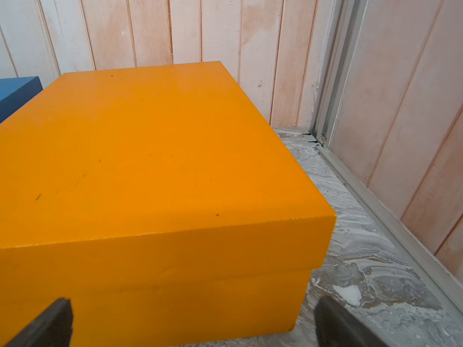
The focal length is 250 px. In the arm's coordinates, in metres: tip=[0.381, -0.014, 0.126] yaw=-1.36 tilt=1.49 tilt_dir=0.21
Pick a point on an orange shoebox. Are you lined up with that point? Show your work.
Orange shoebox: at (136, 201)
Spot straight below the gripper: (198, 314)
Offset right in the picture ≈ -0.037 m
Offset up in the picture ≈ 0.064 m
Picture right, in the arm's axes = (cos(yaw), sin(yaw)) = (cos(-1.36), sin(-1.36)) = (0.209, -0.978)
Picture up, in the arm's axes = (-sin(yaw), cos(yaw)) = (0.978, 0.209)
Move = offset right * picture right + offset up * picture up = -0.037 * (0.209, -0.978) + 0.064 * (0.978, 0.209) = (0.055, 0.050) m
Target = tip + move = (0.381, -0.014) + (0.055, 0.050) = (0.436, 0.036) m
Distance to move = sqrt(0.055^2 + 0.050^2) = 0.074 m
Lined up (within 0.02 m)? 0.074 >= 0.02, so no
